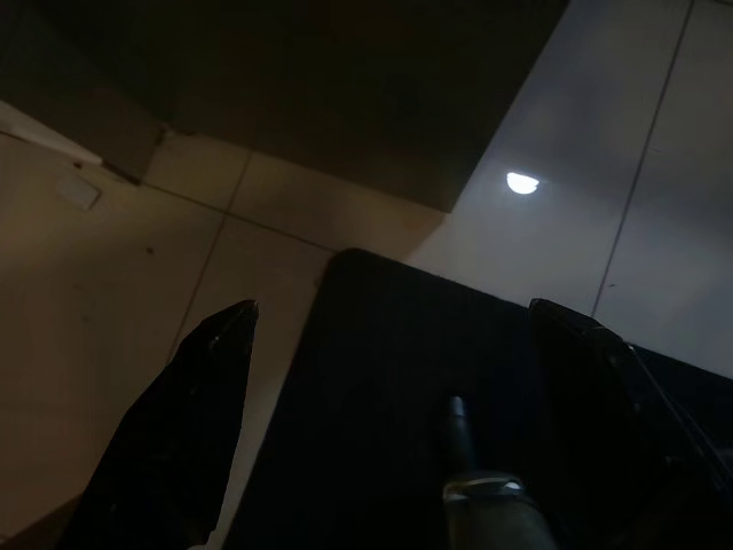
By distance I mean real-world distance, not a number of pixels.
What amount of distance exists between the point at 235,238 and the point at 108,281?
222mm

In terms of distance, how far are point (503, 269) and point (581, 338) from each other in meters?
0.59

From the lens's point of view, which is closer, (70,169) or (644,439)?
(644,439)

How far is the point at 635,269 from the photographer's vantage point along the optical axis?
2.151 feet

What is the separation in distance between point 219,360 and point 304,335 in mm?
587

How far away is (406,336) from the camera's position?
2.154 feet

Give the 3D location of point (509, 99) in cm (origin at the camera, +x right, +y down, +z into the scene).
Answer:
(9.7, -12.3, 32.7)

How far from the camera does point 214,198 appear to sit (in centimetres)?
71.0

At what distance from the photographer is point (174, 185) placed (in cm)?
71.9

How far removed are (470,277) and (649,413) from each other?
601 millimetres

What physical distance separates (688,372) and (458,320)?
318 millimetres

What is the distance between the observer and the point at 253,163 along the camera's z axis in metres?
0.71

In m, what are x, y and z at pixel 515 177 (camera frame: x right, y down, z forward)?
(0.210, -0.140, 0.674)

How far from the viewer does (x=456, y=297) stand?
26.04 inches

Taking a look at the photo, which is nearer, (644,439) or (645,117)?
(644,439)

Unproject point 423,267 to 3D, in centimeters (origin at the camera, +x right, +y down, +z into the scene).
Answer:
(7.5, -0.9, 67.0)

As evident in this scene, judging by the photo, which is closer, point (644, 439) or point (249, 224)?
point (644, 439)

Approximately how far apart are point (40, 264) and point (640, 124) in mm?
955

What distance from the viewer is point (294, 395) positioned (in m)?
0.65

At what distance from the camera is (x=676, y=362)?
2.075 feet

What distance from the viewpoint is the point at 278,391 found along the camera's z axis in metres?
0.66
